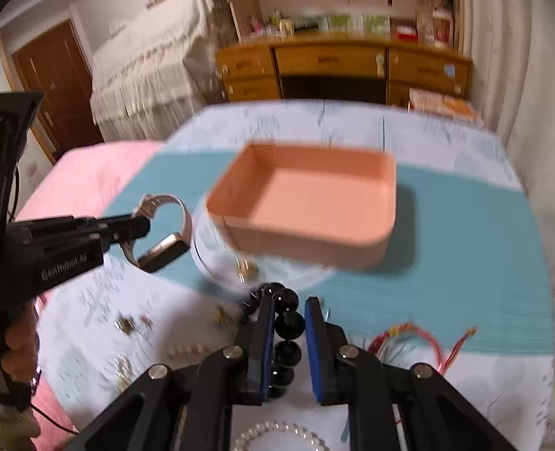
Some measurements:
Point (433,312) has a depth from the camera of 16.6 cm.
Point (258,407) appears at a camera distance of 14.9 cm.
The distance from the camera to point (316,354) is 7.6 cm.
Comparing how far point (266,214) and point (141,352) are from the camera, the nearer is point (141,352).
